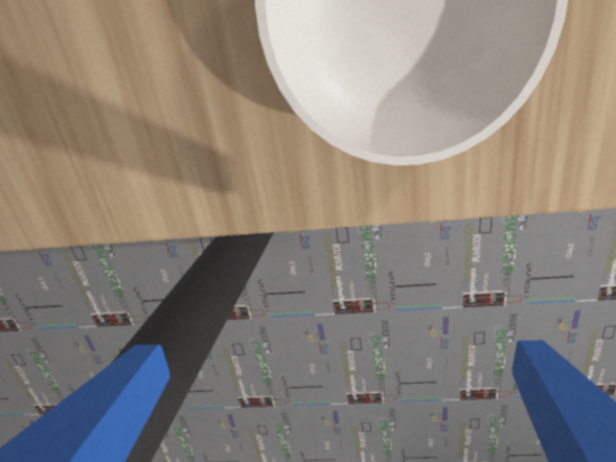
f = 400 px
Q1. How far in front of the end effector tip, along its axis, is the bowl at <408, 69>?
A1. 6 centimetres

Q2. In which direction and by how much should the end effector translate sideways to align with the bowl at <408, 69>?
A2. right 2 centimetres

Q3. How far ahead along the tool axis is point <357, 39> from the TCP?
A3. 6 centimetres

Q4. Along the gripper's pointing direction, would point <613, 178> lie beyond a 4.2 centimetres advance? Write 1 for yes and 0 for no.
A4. 1

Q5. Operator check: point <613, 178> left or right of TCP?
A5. right

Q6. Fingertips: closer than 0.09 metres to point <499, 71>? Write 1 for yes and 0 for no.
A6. 0

